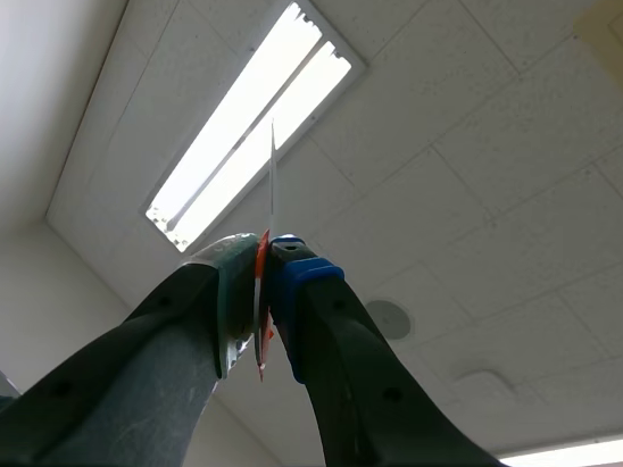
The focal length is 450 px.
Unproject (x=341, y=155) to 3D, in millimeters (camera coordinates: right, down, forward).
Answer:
(94, -247, 1408)

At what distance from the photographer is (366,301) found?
1655 mm

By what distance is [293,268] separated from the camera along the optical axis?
0.100 metres

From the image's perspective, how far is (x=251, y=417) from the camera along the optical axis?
7.823 feet

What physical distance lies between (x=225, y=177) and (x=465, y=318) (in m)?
0.985

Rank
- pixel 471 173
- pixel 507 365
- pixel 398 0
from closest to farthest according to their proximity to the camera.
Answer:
pixel 398 0 < pixel 471 173 < pixel 507 365

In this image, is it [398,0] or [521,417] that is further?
[521,417]

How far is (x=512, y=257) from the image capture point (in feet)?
4.351

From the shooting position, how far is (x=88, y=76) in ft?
5.302

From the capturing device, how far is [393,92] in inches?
49.06

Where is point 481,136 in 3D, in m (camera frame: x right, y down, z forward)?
(0.457, -0.260, 1.201)

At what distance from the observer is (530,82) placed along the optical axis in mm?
1089

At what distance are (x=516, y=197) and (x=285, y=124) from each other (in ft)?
2.383

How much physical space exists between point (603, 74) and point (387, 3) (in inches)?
21.27

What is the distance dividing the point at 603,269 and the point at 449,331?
524 mm

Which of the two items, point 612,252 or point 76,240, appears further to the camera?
point 76,240

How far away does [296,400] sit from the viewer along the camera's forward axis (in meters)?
2.148

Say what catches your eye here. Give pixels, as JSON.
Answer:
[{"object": "thin white paddle", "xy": [272, 186]}]
